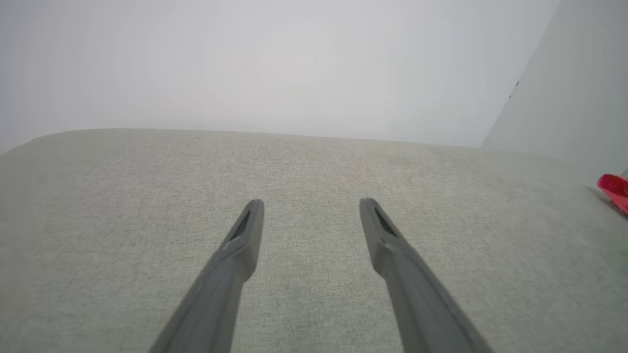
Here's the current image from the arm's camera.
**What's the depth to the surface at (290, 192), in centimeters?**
27.7 cm

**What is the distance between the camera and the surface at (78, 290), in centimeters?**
16.5 cm

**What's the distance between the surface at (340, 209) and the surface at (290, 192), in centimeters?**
6.0 cm

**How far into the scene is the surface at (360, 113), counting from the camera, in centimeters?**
61.5 cm

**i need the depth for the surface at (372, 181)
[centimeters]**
31.3 cm

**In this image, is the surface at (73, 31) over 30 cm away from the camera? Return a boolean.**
true

